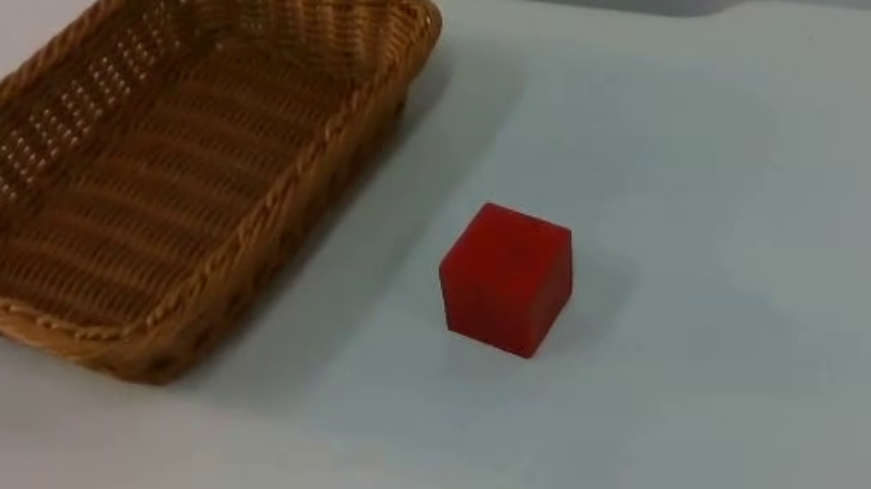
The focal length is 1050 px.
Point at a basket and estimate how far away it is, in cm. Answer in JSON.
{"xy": [105, 341], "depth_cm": 45.6}
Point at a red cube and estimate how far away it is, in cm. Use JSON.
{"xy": [505, 278], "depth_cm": 49.6}
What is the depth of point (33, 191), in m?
0.584
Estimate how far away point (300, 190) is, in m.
0.516
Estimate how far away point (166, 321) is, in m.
0.462
